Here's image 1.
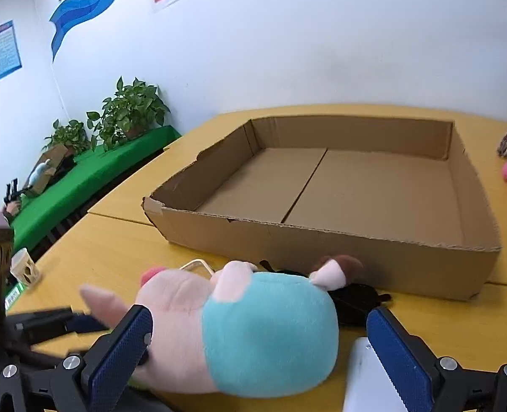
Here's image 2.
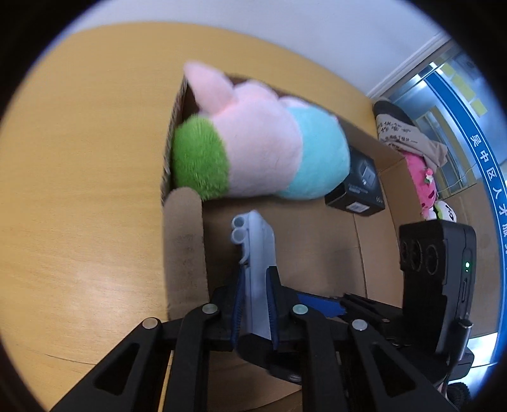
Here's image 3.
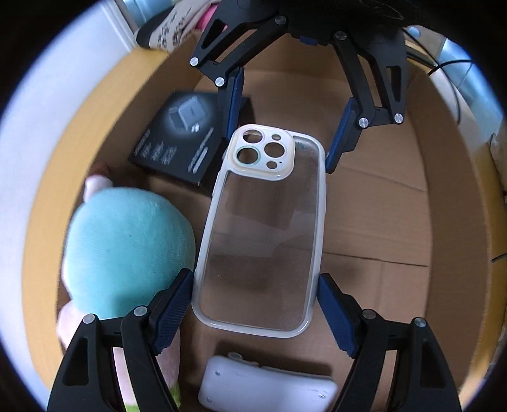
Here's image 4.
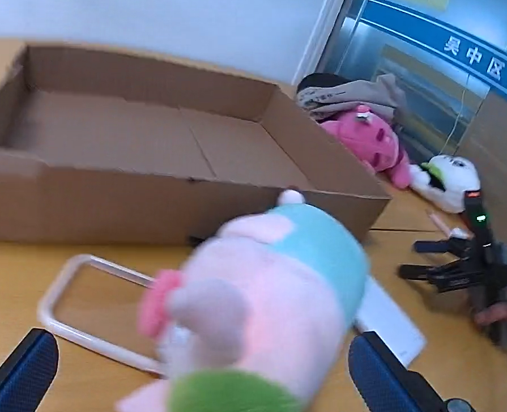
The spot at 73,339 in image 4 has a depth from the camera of nineteen centimetres.
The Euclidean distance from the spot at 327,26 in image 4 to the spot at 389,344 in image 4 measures one hundred ten centimetres.
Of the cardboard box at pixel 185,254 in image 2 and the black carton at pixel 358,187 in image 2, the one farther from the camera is the black carton.
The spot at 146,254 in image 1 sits thirty-nine centimetres from the camera.
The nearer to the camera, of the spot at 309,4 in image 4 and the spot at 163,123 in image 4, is the spot at 163,123 in image 4.
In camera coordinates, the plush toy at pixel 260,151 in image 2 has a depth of fourteen centimetres.
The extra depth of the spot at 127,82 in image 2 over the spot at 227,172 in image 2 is five centimetres.
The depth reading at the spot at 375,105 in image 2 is sixty centimetres.
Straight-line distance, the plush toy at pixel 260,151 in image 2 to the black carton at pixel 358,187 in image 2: seventeen centimetres.
